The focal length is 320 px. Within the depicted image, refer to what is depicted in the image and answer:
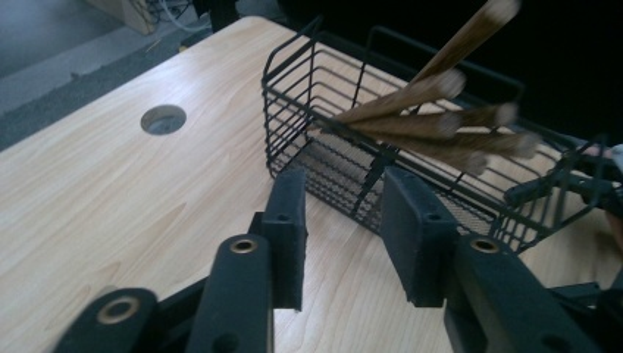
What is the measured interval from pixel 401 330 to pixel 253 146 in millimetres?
228

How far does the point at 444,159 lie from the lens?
9.9 cm

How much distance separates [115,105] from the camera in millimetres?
371

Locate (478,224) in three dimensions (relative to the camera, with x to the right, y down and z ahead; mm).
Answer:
(164, 47, 314)

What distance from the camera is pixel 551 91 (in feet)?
3.077

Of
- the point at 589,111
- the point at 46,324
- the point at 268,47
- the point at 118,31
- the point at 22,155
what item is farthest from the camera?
the point at 118,31

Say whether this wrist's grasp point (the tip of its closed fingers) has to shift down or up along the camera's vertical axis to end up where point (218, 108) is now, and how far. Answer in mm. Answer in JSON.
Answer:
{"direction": "up", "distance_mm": 89}

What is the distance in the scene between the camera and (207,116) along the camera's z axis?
372mm

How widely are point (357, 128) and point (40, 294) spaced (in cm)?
27.2

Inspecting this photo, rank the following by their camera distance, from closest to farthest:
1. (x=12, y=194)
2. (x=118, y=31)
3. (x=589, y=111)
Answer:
(x=12, y=194), (x=589, y=111), (x=118, y=31)

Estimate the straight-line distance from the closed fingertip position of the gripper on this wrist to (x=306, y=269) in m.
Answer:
0.176

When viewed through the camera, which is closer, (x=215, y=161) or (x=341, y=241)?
(x=341, y=241)

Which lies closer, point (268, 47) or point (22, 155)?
point (22, 155)

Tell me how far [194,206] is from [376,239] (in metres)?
0.174

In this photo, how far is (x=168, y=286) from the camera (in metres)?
0.256

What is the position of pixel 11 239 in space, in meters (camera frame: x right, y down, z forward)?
(-0.255, 0.053, 0.268)

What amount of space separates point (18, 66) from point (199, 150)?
58.06 inches

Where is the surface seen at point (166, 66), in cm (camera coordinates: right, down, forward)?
(-19.3, -14.5, 42.0)

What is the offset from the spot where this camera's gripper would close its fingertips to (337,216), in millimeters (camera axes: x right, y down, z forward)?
(14, 31, 193)

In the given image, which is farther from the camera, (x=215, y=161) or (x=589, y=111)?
(x=589, y=111)

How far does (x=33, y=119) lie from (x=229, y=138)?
119.5 cm

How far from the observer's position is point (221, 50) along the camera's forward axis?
0.450m

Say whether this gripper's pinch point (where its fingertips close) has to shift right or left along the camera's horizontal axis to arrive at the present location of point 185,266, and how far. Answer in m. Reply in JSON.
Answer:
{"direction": "left", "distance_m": 0.116}

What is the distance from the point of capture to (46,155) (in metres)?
0.322

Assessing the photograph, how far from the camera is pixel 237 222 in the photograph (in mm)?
294

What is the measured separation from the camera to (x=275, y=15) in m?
1.535

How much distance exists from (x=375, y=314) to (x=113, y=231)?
23.6 cm
